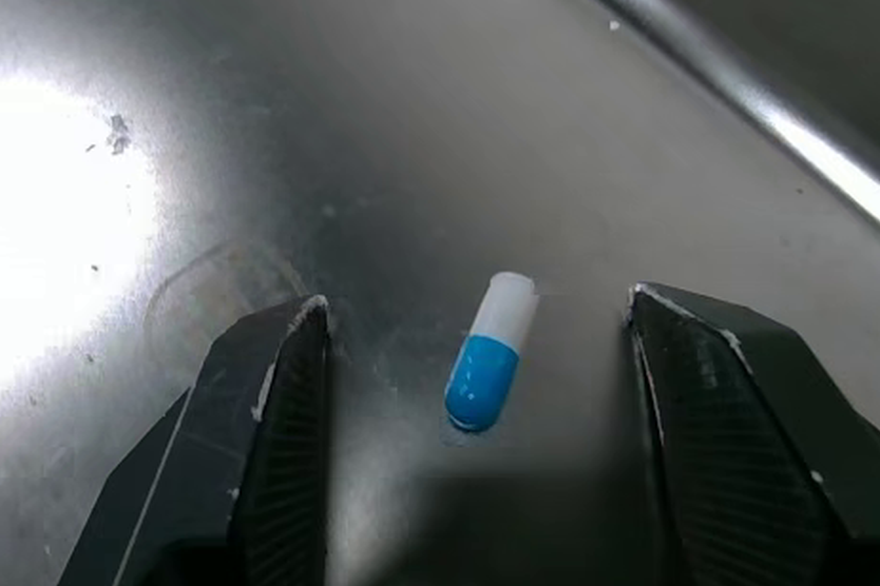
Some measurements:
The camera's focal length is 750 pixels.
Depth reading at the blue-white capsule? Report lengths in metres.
0.099 m
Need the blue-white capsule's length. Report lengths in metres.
0.023 m
